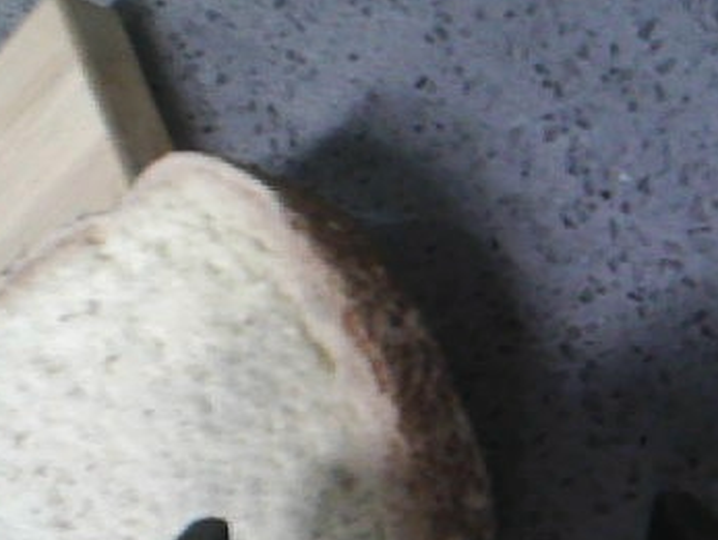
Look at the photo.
Q1. So how far away from us is the surface at (116, 371) in this picture, in centimeters?
A1. 16.2 cm

Q2. Which is further into the scene, the surface at (493, 346) or the surface at (325, 61)?
A2. The surface at (325, 61)

Q3. Estimate, in the real 3D scene, the distance from the surface at (218, 145) to the surface at (458, 143). Answer in centimeters.
A3. 5.6 cm

Q4. Say the depth of the surface at (510, 102). Answer in centimeters.
A4. 16.4 cm

Q5. How much is the distance from the surface at (90, 193) to the surface at (493, 346), in centimeters?
A5. 8.7 cm

Q6. How far would I have to move to get from the surface at (510, 102) to the surface at (325, 61) in a straight line, in centimeters?
A6. 4.1 cm

